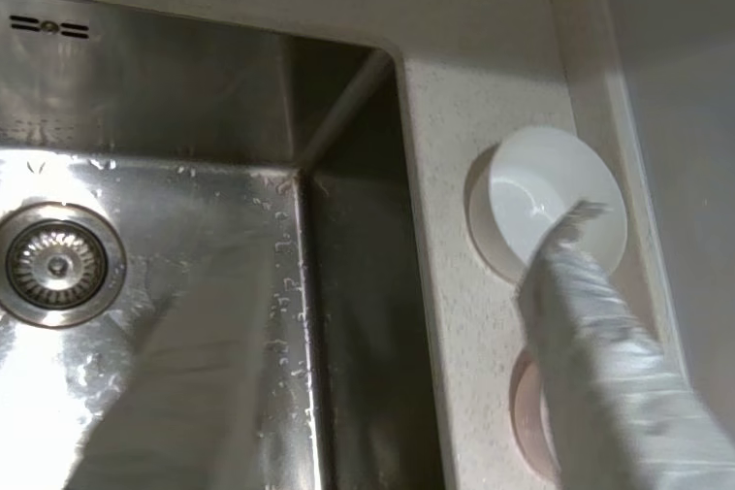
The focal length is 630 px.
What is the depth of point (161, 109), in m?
0.510
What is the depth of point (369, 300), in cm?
51.2
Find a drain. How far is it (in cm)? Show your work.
Position in the image: (54, 270)
Opposite edges: (54, 204), (54, 326)
Apparent size = 326 - 204 = 122 px
Physical size ≈ 10.9 cm
Distance from the camera = focal length · physical size / apparent size = 630 · 10.9 / 122 = 56.3 cm
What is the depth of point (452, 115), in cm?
48.6
